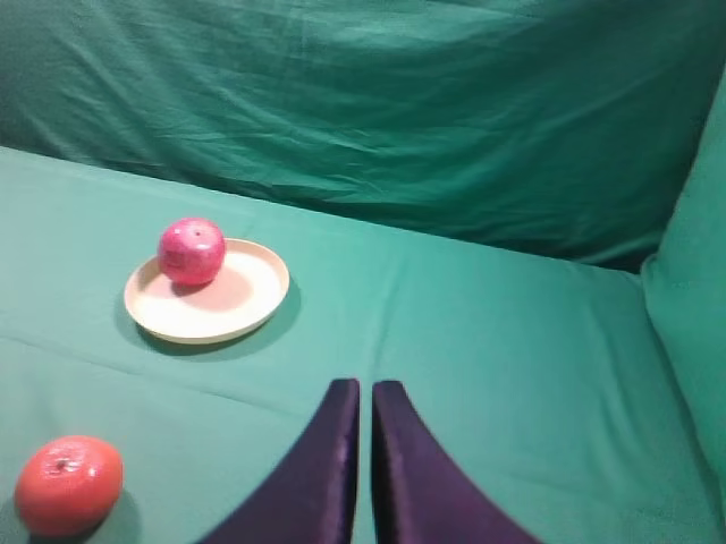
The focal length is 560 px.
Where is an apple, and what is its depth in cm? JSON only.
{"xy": [193, 246], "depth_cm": 62.1}
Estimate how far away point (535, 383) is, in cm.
57.8
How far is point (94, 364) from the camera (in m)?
0.577
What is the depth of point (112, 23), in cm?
80.4
